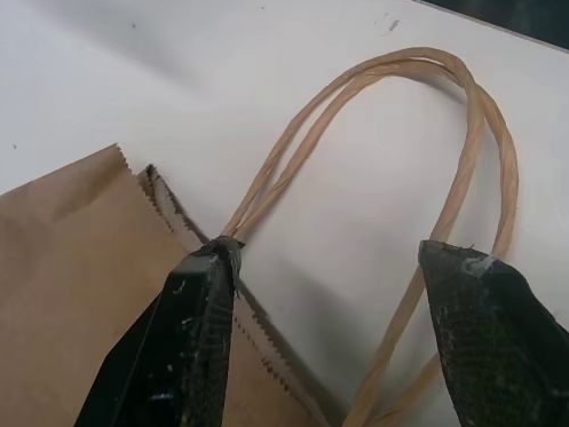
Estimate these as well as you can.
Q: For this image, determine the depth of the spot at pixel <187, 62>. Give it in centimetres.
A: ~19.0 centimetres
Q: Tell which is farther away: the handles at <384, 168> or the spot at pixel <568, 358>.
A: the handles at <384, 168>
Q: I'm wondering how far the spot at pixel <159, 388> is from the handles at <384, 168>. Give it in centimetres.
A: ~9.8 centimetres
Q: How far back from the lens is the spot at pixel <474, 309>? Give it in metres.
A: ~0.076 metres
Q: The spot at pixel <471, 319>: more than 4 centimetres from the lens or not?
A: yep
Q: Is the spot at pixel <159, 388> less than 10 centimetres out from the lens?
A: yep
